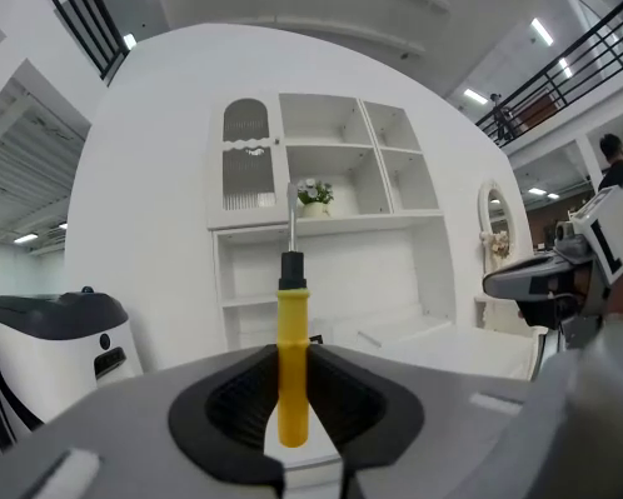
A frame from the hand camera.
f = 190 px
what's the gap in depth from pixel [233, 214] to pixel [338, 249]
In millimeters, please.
I'd say 333 millimetres.
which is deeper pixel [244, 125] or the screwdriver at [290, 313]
Pixel [244, 125] is more distant.
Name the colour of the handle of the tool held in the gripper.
The handle is yellow.
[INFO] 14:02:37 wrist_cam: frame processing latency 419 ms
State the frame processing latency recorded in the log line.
The frame processing latency was 419 ms.
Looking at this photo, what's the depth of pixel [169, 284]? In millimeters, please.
Pixel [169, 284] sits about 726 millimetres away.
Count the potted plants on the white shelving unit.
There is one potted plant on the shelving unit.
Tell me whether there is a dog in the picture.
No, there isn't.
